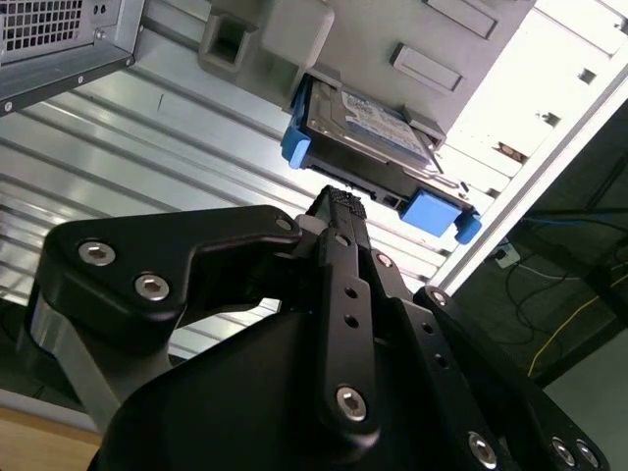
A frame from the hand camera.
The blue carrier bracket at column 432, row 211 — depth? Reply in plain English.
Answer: The estimated depth of the blue carrier bracket at column 432, row 211 from the camera is 8.3in.
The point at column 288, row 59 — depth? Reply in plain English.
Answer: The estimated depth of the point at column 288, row 59 from the camera is 7.3in.
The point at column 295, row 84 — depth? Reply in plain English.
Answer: The estimated depth of the point at column 295, row 84 from the camera is 11.3in.
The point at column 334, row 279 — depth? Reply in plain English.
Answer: The estimated depth of the point at column 334, row 279 from the camera is 3.8in.
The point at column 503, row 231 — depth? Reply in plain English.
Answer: The estimated depth of the point at column 503, row 231 from the camera is 15.7in.
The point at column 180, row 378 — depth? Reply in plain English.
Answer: The estimated depth of the point at column 180, row 378 from the camera is 2.5in.
